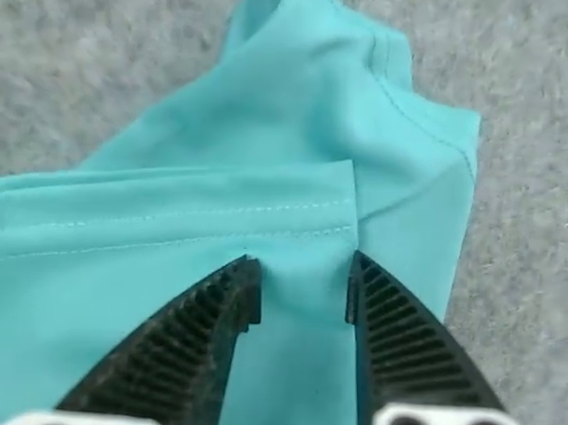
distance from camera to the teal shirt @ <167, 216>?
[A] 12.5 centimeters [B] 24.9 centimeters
[A]
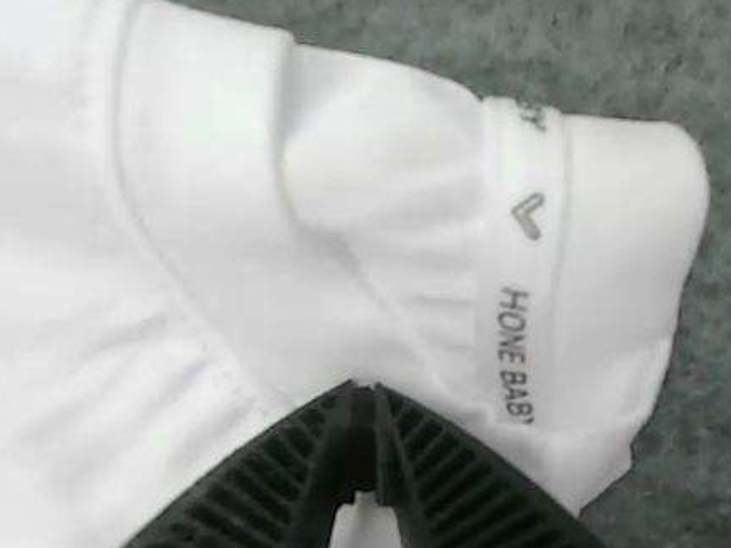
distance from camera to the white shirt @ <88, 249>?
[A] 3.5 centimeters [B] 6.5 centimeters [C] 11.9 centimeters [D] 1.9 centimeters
[C]
